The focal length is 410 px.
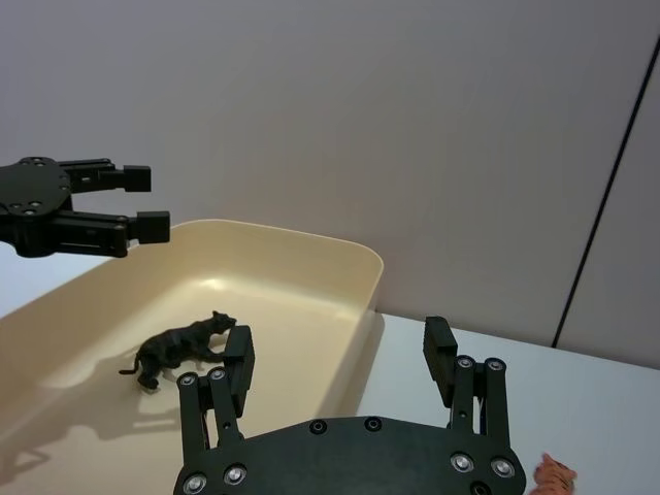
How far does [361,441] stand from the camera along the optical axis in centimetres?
11.0

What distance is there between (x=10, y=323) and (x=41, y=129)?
0.967 ft

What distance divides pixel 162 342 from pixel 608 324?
17.58 inches

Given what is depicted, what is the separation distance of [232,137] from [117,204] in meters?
0.196

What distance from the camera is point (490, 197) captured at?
1.307ft

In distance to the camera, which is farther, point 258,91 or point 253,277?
point 253,277

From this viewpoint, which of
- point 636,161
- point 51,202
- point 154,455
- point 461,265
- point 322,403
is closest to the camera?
point 51,202

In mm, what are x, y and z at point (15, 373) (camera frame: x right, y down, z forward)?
(-249, 99, 315)

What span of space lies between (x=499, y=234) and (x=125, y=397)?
14.91 inches

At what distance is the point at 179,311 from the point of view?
0.446 metres

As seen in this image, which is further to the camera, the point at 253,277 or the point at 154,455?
the point at 253,277

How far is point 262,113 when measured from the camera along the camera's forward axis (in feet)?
1.373

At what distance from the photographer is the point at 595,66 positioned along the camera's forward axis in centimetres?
32.4

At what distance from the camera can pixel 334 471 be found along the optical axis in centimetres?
10.2

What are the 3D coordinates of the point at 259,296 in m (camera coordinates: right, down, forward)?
(-0.086, 0.058, 0.479)

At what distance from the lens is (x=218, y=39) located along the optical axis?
1.292ft

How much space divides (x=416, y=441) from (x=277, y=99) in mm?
368

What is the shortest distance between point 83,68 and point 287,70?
0.240m

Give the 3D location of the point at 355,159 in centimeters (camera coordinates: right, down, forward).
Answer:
(2.4, -9.0, 41.5)

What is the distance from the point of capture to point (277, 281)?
1.580ft

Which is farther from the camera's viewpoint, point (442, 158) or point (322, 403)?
point (442, 158)

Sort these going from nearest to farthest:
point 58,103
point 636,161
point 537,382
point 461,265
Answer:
point 636,161 → point 537,382 → point 461,265 → point 58,103

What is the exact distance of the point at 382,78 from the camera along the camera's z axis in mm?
373
